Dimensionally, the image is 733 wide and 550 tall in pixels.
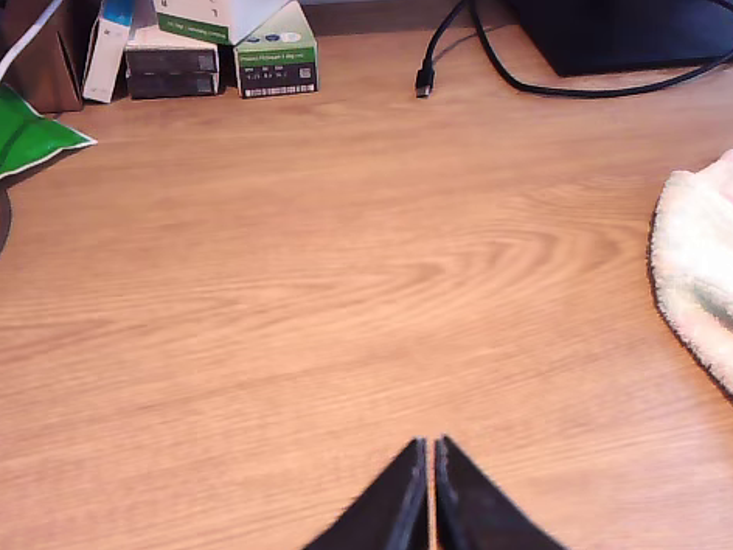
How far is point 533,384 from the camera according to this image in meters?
0.273

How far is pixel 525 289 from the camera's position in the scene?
31.6cm

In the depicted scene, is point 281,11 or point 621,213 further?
point 281,11

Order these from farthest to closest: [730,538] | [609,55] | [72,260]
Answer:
[609,55] > [72,260] > [730,538]

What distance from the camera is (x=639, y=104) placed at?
0.444 m

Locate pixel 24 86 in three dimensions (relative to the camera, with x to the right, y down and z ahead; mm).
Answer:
(-206, -114, 446)

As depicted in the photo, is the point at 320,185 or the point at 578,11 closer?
the point at 320,185

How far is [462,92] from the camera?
1.518 feet

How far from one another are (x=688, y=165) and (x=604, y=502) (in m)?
0.232

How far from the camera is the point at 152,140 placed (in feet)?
1.401

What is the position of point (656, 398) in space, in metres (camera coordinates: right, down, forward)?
(0.113, 0.048, 0.267)

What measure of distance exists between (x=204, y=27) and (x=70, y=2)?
0.091m

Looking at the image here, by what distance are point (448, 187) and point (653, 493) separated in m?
0.198

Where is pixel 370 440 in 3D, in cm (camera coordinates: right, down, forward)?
(0.1, 6.1, 25.6)

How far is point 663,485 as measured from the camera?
236mm

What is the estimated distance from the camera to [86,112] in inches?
17.96

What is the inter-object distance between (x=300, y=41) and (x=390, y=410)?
0.917 ft

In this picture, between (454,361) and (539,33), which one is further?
(539,33)

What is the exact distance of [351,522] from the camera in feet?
0.317

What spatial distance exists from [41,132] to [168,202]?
0.102 m

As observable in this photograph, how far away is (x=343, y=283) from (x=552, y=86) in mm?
235

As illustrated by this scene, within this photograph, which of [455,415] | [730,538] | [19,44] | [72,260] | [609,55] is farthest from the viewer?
[609,55]

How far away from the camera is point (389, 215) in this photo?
0.363 meters
